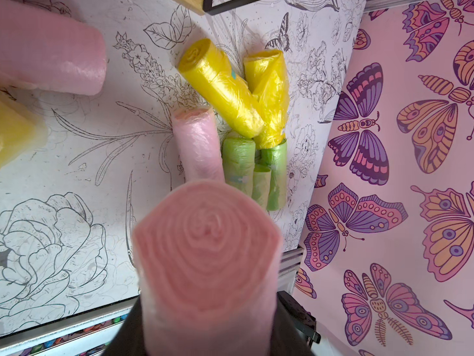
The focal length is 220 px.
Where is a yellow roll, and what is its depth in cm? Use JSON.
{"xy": [204, 66], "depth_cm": 23.6}
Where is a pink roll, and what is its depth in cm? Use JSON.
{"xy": [23, 46], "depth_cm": 13.6}
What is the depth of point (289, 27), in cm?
40.6
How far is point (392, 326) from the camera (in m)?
0.54
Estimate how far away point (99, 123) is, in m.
0.22
